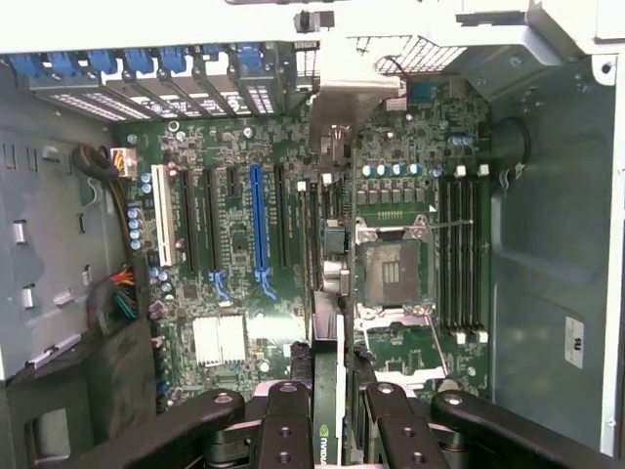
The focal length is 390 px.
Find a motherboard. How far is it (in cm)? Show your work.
Pixel: (229, 205)
Opposite edges: (137, 254), (488, 234)
Span in pixels = √((488 − 137)² + (254 − 234)²) = 352 px
True span ≈ 31.5 cm
Depth = focal length × true span ÷ span in pixels = 390 × 31.5 ÷ 352 = 34.9 cm
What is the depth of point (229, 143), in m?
0.334
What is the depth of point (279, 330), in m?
0.352
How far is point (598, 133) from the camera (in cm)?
20.4
